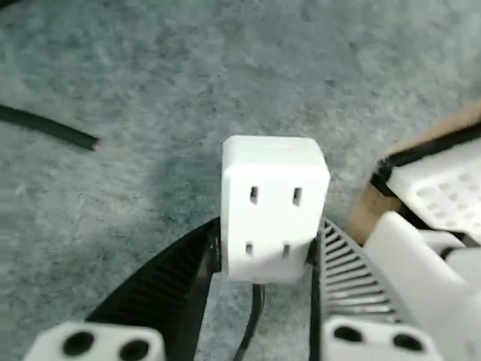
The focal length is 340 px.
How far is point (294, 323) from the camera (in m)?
0.207
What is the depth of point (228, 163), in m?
0.104
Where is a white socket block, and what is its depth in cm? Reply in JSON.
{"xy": [276, 177], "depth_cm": 10.3}
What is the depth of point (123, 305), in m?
0.084
